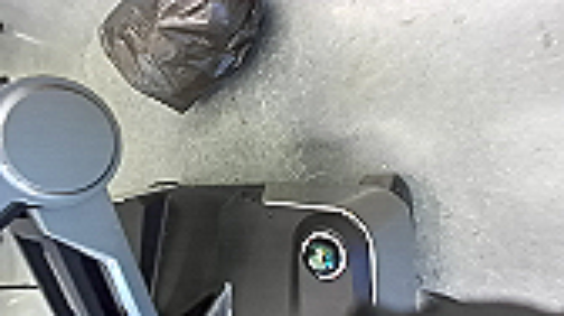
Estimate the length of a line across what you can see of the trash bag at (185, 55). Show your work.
Physical span ~ 29.5 cm
Edge pixels: (109, 55), (246, 55)
Apparent span = 246 - 109 = 137 px
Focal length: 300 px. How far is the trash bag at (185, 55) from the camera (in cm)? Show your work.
Depth = focal length * physical span / apparent span = 300 * 29.5 / 137 = 64.6 cm
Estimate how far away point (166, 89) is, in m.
0.69
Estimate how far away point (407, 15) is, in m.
0.56
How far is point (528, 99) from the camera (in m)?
0.47
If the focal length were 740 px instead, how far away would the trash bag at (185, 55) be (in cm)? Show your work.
Depth = focal length * physical span / apparent span = 740 * 29.5 / 137 = 159.3 cm
